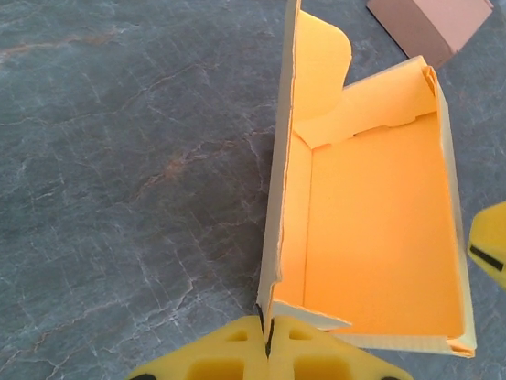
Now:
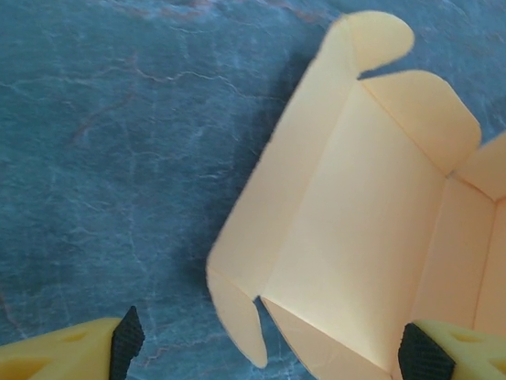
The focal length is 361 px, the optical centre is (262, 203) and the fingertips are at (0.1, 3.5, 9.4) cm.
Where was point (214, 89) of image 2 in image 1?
[25, 129]
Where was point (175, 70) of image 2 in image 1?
out of view
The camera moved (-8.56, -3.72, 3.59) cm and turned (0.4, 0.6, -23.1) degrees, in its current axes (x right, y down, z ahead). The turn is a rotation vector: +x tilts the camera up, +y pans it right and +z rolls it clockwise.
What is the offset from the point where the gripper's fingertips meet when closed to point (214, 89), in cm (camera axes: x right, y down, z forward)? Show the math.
Same point in image 1: (25, 129)
Lens distortion: small
Without the rotation = (25, 129) rotated by (-0.4, -0.6, 23.1) degrees = (68, 43)
Shift in x = 68 - 214 = -146 px
Pixels from centre = 68 - 262 = -194 px
Depth = (focal length × move right - pixels from centre × move ahead) / shift = (361 × (-8.56) - (-194) × 3.59) / (-146) = (-3090.16 - (-696.46)) / (-146) = -2393.7 / (-146) = 16.4 cm
Right of the camera = (x - centre x) × depth / focal length = (214 - 262) × 16.4 / 361 = -2.2 cm
Down from the camera = (y - centre y) × depth / focal length = (89 - 203) × 16.4 / 361 = -5.2 cm
Offset = (right, down, depth) - fingertips = (-2.2, -5.2, 16.4) - (0.1, 3.5, 9.4) = (-2.3, -8.7, 7.0) cm
Would closing now pinch that exact spot? no
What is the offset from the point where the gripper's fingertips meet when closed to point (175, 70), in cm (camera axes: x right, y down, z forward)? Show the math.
Same point in image 1: out of view, so can't triangulate
Depth by eye ≈ 15.2 cm
Right of the camera = (x - centre x) × depth / focal length = (175 - 262) × 15.2 / 361 = -3.7 cm
Down from the camera = (y - centre y) × depth / focal length = (70 - 203) × 15.2 / 361 = -5.6 cm
Offset = (right, down, depth) - fingertips = (-3.7, -5.6, 15.2) - (0.1, 3.5, 9.4) = (-3.8, -9.1, 5.8) cm
Would closing now pinch that exact spot? no
